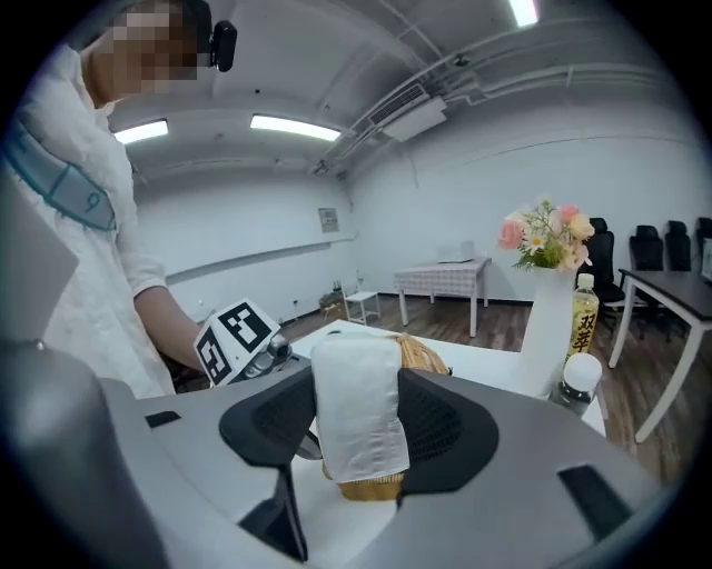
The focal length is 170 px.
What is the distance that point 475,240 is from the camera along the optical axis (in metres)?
2.108

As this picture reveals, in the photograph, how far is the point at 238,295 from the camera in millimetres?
2432

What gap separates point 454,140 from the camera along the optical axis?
5.935 ft

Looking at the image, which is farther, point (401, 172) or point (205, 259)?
point (401, 172)

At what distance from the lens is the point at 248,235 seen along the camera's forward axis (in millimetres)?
2466

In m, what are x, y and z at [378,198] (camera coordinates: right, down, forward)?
(0.451, -1.763, 3.155)

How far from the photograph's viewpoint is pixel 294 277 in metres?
3.061

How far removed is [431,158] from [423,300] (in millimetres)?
2482

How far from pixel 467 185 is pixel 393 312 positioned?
233.1 cm

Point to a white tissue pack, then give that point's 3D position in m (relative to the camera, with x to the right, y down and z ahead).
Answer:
(357, 406), at (0.001, 0.078, 0.094)

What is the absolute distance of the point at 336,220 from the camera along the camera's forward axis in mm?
3583

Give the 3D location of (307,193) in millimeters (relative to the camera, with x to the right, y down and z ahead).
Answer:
(-996, -1866, 3101)

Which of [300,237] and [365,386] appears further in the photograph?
[300,237]

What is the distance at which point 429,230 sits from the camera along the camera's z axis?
260.1 cm

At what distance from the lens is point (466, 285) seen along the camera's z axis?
149.2 centimetres

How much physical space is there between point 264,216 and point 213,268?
122.6cm

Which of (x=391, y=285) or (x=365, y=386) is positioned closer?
(x=365, y=386)

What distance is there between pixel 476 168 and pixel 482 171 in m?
0.095
